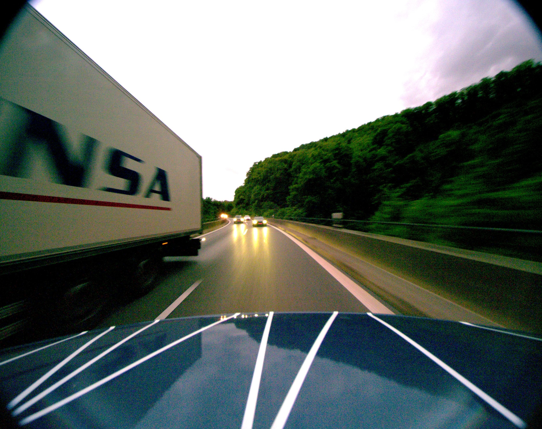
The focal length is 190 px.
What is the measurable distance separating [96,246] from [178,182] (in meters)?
2.88

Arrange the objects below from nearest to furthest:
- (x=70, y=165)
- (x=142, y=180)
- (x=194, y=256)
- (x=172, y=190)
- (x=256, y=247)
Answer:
(x=70, y=165) → (x=142, y=180) → (x=172, y=190) → (x=194, y=256) → (x=256, y=247)

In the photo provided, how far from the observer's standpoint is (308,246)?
9075mm

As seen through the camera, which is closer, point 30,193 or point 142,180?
point 30,193

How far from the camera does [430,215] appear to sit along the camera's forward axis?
567 inches

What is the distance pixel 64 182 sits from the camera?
2373 millimetres

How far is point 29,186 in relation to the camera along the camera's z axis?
2029 millimetres

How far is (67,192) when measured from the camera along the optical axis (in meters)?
2.41

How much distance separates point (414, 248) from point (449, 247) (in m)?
4.20

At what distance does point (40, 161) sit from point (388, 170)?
95143mm

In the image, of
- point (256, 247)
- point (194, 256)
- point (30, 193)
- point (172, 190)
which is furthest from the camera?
point (256, 247)

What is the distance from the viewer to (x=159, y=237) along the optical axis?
4.40m

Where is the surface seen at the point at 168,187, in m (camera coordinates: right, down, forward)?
(-2.64, -0.74, 4.84)

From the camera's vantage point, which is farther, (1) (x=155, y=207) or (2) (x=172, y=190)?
(2) (x=172, y=190)

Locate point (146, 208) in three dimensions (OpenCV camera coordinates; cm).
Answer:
(-261, -17, 395)

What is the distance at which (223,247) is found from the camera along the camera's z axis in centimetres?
1038

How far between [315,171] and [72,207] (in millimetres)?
68072

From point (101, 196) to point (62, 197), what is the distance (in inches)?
21.8

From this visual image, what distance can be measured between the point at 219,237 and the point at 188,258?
27.5 feet

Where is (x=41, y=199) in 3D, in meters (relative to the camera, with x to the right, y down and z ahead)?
(-2.59, -0.20, 2.14)

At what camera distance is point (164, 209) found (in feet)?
15.1

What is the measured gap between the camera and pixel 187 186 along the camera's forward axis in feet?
19.5

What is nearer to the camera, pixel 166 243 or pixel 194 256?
pixel 166 243
